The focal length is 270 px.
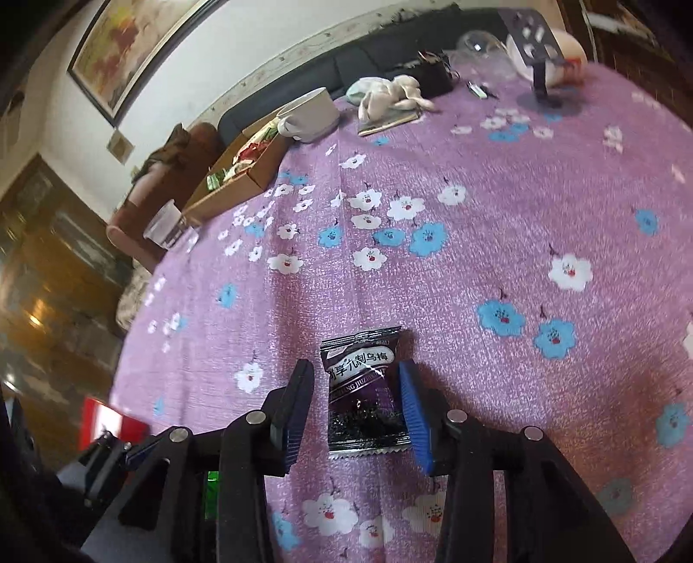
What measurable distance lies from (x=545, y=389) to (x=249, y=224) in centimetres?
30.3

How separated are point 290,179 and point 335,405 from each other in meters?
0.26

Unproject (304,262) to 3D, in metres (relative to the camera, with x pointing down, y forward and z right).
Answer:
(-0.027, 0.195, -0.037)

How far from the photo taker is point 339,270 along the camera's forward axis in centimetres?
17.6

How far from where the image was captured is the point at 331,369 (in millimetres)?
125

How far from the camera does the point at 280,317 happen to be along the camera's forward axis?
17.5 centimetres

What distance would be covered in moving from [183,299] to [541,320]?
0.34 metres

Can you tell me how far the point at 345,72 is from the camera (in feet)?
2.96

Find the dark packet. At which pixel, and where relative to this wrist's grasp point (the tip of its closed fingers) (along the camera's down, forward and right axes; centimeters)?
[364,394], offset (0.6, -1.5, 0.4)

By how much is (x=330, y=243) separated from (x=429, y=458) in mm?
160

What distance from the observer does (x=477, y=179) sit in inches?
6.46

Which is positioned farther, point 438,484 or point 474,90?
point 474,90

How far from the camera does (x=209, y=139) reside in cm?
128.1

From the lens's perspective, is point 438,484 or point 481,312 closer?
point 438,484

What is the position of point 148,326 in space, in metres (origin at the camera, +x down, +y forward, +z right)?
(0.039, 0.294, -0.291)

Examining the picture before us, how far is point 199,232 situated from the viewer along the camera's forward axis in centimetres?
36.4

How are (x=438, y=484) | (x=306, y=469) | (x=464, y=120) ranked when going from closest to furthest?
(x=438, y=484)
(x=306, y=469)
(x=464, y=120)

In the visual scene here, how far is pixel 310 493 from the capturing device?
109mm
